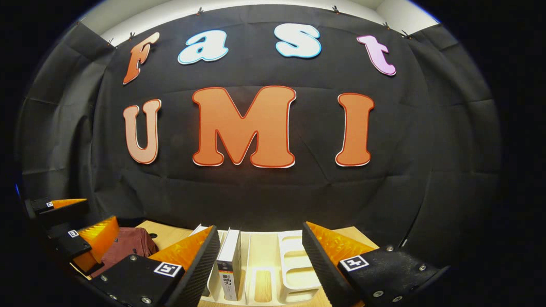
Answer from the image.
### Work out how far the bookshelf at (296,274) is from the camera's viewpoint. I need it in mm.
approx. 271mm

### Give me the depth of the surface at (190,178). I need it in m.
approx. 0.570m

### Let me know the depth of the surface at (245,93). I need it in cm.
approx. 51.8cm

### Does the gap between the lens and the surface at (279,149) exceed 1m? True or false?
false

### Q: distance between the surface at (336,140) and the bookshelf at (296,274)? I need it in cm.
approx. 46.5cm

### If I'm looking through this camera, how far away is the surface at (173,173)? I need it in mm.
approx. 565mm

